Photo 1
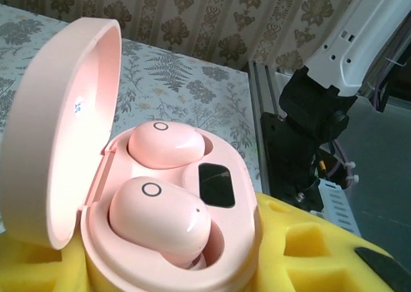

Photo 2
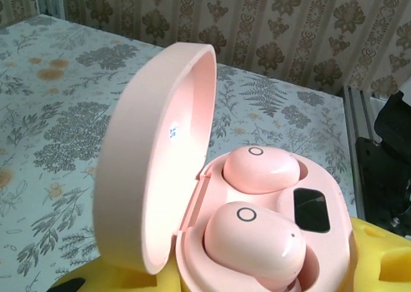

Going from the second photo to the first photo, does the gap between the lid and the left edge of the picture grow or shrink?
shrink
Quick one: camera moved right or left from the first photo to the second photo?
left
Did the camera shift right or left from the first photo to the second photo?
left
